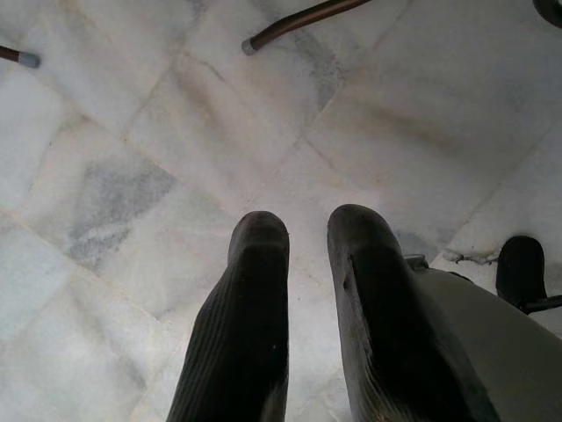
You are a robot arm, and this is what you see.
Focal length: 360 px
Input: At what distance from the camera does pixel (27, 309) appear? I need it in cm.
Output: 72.8 centimetres.
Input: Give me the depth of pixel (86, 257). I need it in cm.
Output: 71.0 centimetres.
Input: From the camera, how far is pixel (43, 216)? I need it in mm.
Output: 717 millimetres.
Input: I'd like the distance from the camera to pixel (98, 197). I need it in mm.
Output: 702 millimetres.
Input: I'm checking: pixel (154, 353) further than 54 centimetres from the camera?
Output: Yes.
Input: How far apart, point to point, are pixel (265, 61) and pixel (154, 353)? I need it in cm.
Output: 60.4 centimetres.
